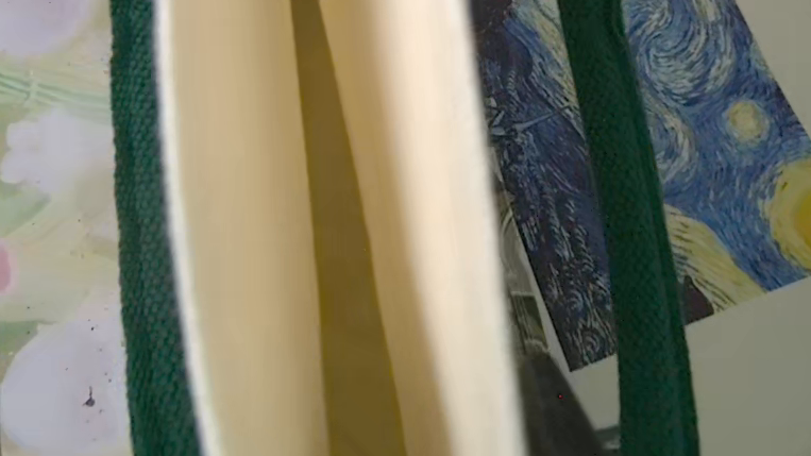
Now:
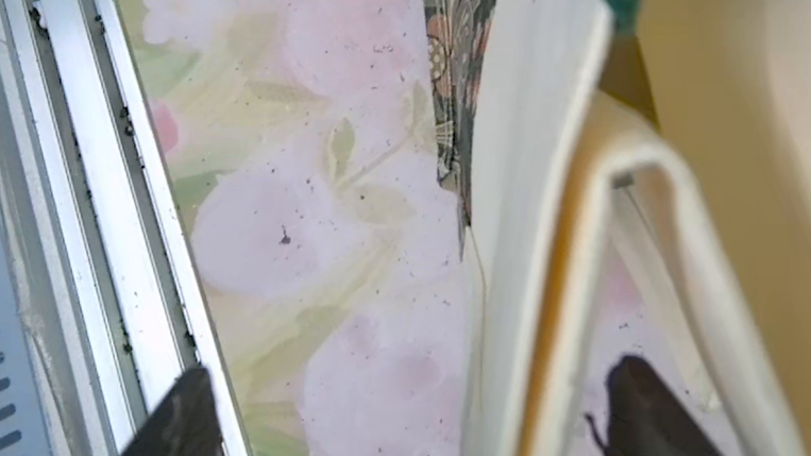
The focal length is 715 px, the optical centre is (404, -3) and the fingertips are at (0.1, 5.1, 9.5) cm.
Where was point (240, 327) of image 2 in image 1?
out of view
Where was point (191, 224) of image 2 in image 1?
[3, 372]
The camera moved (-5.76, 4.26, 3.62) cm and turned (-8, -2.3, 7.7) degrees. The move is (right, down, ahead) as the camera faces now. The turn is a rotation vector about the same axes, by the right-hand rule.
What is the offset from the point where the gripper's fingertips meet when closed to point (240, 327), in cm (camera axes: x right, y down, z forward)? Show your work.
Match in image 1: out of view, so can't triangulate
Depth by eye ≈ 32.4 cm
Right of the camera ≈ -7.4 cm
Down from the camera ≈ 14.0 cm
From the fingertips = (right, down, depth) - fingertips = (-7.4, 14.0, 32.4) - (0.1, 5.1, 9.5) = (-7.5, 8.9, 22.9) cm
Between the fingers? no
